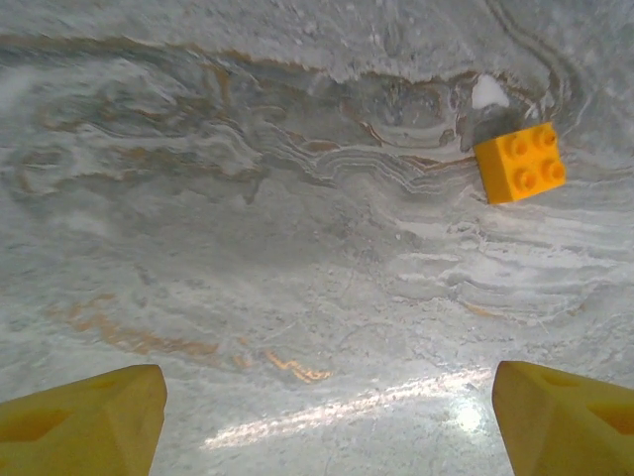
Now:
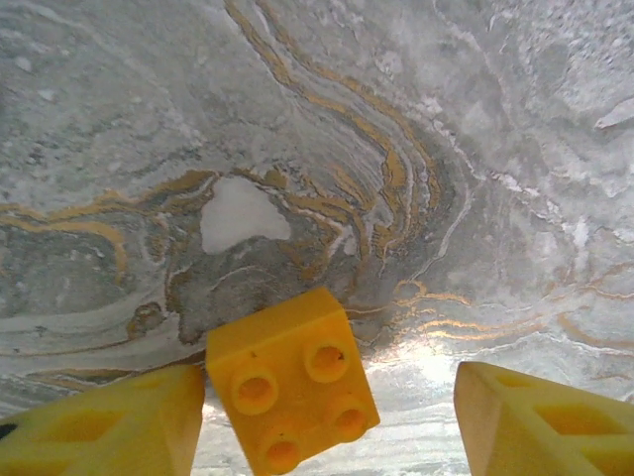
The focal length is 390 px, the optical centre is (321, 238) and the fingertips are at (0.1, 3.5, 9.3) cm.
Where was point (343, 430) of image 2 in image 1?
[555, 177]
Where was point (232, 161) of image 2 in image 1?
[485, 67]
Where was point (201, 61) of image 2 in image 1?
[474, 24]
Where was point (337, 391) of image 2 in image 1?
[552, 155]
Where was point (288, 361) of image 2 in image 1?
[533, 138]
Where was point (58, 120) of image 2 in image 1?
[421, 43]
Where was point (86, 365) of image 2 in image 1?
[422, 155]
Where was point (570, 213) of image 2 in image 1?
out of view
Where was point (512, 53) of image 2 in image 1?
[607, 27]
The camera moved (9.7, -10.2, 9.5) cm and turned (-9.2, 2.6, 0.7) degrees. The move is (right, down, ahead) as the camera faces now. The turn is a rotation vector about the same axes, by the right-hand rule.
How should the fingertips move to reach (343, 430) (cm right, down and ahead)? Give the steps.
Same point in image 1: (555, 177)
Lens distortion: small
Corrected for the turn = (555, 177) rotated by (9.2, -2.6, -0.7) degrees = (539, 110)
Parallax in y = 110 - 430 = -320 px
Pixels from centre = 110 - 238 = -128 px
Depth = (focal length · move down - pixels from centre · move ahead) / parallax = (390 · (-10.2) - (-128) · 9.5) / (-320) = (-3978 - (-1216)) / (-320) = -2762 / (-320) = 8.6 cm
Right of the camera = (x - centre x) · depth / focal length = (343 - 321) · 8.6 / 390 = 0.5 cm
Down from the camera = (y - centre y) · depth / focal length = (430 - 238) · 8.6 / 390 = 4.2 cm
Offset = (right, down, depth) - fingertips = (0.5, 4.2, 8.6) - (0.1, 3.5, 9.3) = (0.4, 0.7, -0.7) cm
Would the fingertips close on that exact spot? yes
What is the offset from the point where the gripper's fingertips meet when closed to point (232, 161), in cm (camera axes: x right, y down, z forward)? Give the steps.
Same point in image 1: (485, 67)
Lens distortion: small
Corrected for the turn = (485, 67) rotated by (9.2, -2.6, -0.7) degrees = (475, -12)
Parallax in x = 475 - 232 = 243 px
Pixels from centre = 475 - 321 = 154 px
Depth = (focal length · move right - pixels from centre · move ahead) / parallax = (390 · 9.7 - 154 · 9.5) / 243 = (3783 - 1463) / 243 = 2320 / 243 = 9.5 cm
Right of the camera = (x - centre x) · depth / focal length = (232 - 321) · 9.5 / 390 = -2.2 cm
Down from the camera = (y - centre y) · depth / focal length = (161 - 238) · 9.5 / 390 = -1.9 cm
Offset = (right, down, depth) - fingertips = (-2.2, -1.9, 9.5) - (0.1, 3.5, 9.3) = (-2.3, -5.4, 0.2) cm
Would the fingertips close on that exact spot? no
